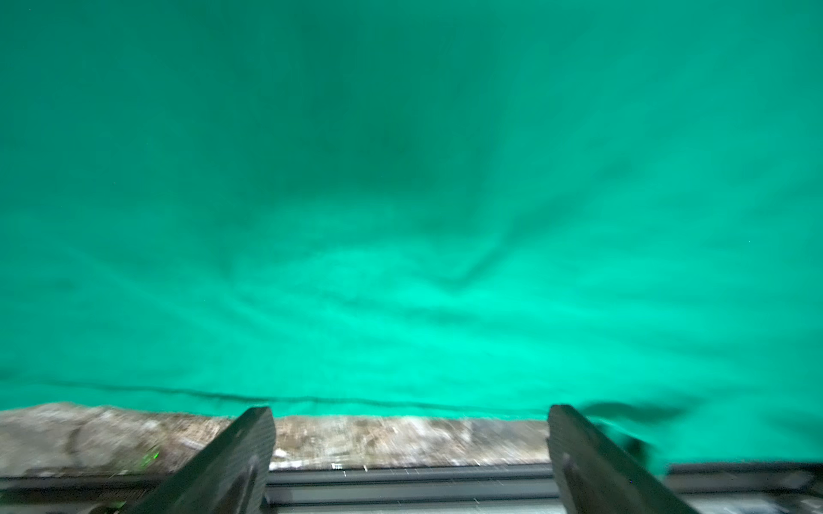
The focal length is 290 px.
(1) Would the gripper still be short of the cloth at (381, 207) after advancing 0.04m in the direction it points?
Solution: yes
(2) The cloth, left or right of the fingertips, and how much, in metres? No need to be exact.
Solution: 0.01m left
